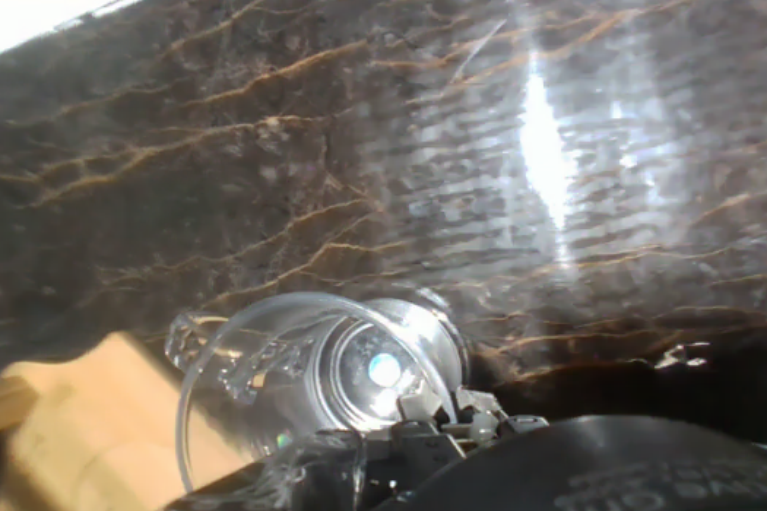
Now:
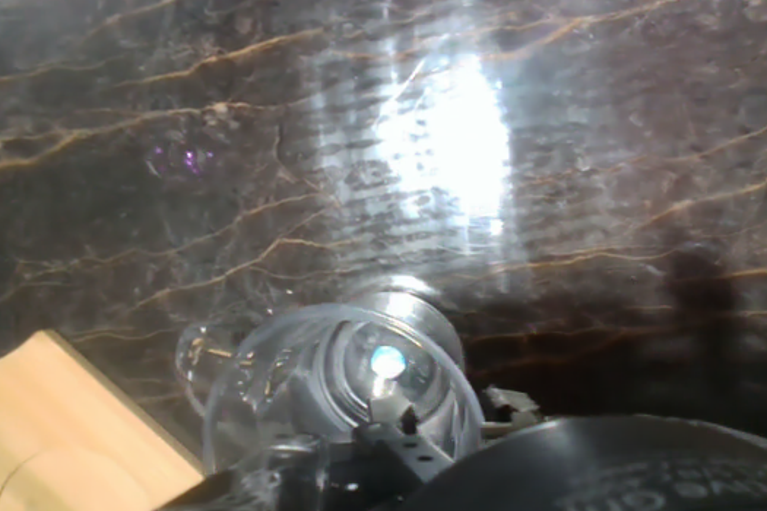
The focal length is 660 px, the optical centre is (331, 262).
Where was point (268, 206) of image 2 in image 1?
[316, 213]
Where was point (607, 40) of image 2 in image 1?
[650, 32]
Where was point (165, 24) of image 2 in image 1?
[223, 46]
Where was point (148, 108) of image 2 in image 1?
[209, 125]
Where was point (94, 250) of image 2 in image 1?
[162, 257]
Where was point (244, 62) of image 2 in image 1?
[294, 77]
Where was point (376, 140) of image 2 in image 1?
[418, 146]
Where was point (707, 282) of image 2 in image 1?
out of view
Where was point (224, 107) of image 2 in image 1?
[275, 120]
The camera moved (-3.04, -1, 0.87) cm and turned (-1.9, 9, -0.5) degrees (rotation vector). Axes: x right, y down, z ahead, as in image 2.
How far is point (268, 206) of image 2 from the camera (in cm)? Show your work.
Same point in image 1: (316, 213)
Lens distortion: small
Without the rotation = (316, 213) rotated by (1.9, -9, 0.5) degrees = (211, 189)
Shift in x = 211 - 268 = -57 px
Pixels from centre = 211 - 331 = -120 px
Depth = (focal length × move right - pixels from centre × move ahead) / shift = (660 × (-3.04) - (-120) × 0.87) / (-57) = (-2006.4 - (-104.4)) / (-57) = -1902 / (-57) = 33.4 cm
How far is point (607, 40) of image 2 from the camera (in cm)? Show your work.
Same point in image 1: (650, 32)
Lens distortion: small
Without the rotation = (650, 32) rotated by (1.9, -9, 0.5) degrees = (535, 24)
Shift in x = 535 - 607 = -72 px
Pixels from centre = 535 - 331 = 204 px
Depth = (focal length × move right - pixels from centre × move ahead) / shift = (660 × (-3.04) - 204 × 0.87) / (-72) = (-2006.4 - 177.48) / (-72) = -2183.88 / (-72) = 30.3 cm
